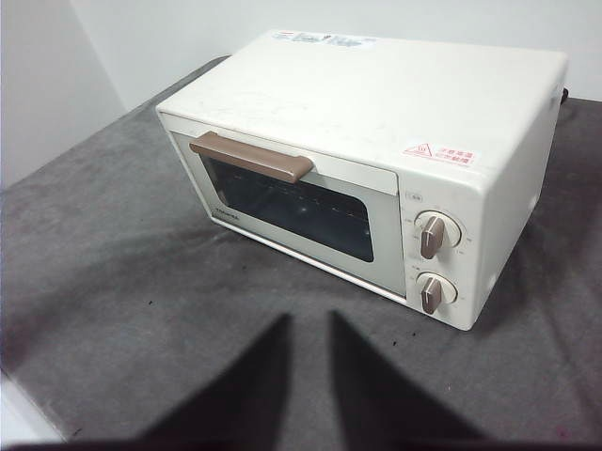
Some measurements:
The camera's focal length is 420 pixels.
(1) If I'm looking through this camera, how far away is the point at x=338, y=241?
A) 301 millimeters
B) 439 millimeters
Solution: B) 439 millimeters
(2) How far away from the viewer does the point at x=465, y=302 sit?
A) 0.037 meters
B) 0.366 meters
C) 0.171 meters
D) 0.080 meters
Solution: B) 0.366 meters
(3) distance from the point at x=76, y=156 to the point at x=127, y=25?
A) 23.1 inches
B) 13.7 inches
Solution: A) 23.1 inches
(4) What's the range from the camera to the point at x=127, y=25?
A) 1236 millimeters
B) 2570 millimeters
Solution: A) 1236 millimeters
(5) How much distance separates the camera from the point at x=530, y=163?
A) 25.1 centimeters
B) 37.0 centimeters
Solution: B) 37.0 centimeters
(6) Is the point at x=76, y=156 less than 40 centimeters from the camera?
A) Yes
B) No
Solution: B) No
